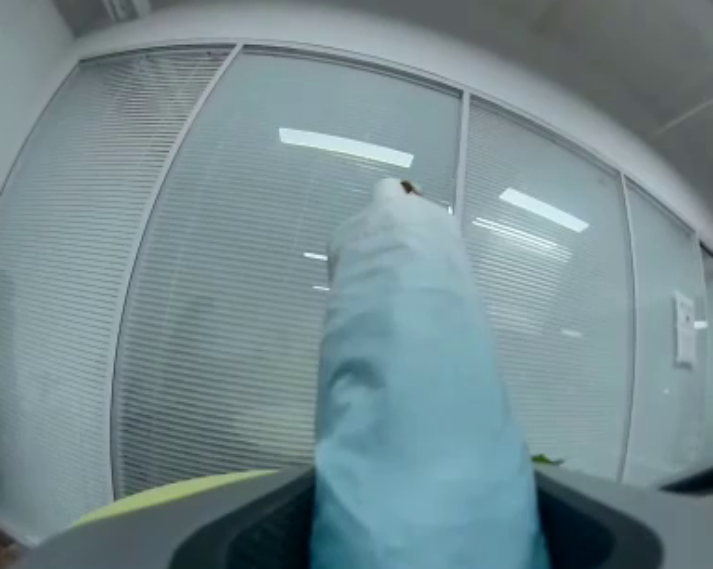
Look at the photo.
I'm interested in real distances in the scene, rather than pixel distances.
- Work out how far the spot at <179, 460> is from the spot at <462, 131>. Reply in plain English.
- A string stretched from the spot at <179, 460> to the spot at <462, 131> would measure 168.1cm.
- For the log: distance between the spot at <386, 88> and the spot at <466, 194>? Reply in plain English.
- The distance separating the spot at <386, 88> and the spot at <466, 194> is roughly 63.5cm.
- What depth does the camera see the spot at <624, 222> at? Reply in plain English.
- The distance from the camera to the spot at <624, 222> is 117.4cm.
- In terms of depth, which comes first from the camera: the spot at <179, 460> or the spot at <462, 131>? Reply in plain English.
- For the spot at <179, 460> versus the spot at <462, 131>, closer to the camera is the spot at <179, 460>.
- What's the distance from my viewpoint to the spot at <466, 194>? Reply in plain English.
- The camera's distance to the spot at <466, 194> comes out to 107.6cm.
